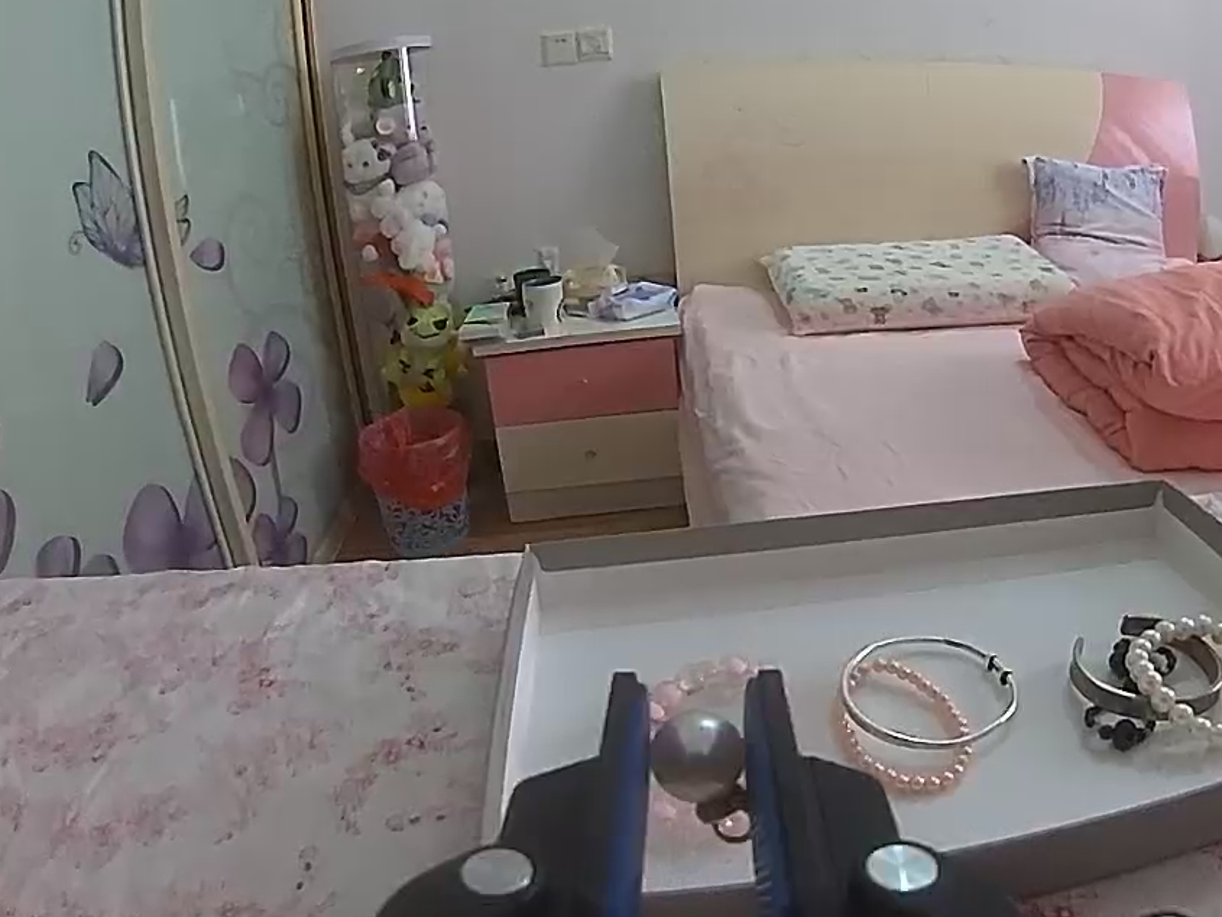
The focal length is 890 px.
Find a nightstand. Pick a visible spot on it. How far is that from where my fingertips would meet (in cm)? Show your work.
Where the fingertips would meet: pixel (695, 716), depth ≈ 13.1 cm
Nightstand: pixel (583, 405), depth ≈ 198.2 cm
Ahead = object depth - fingertip depth = 198.2 - 13.1 = 185.1 cm
Right of the fingertips ≈ -25.4 cm
Down from the fingertips ≈ -21.1 cm
Straight-line distance = sqrt(ahead^2 + right^2 + down^2) = sqrt(185.1^2 + (-25.4)^2 + (-21.1)^2) = 188.0 cm
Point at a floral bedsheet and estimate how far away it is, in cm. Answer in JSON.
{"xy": [109, 764], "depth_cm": 30.6}
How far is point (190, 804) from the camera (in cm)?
28.8
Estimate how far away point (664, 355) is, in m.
1.94
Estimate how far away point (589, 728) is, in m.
0.33
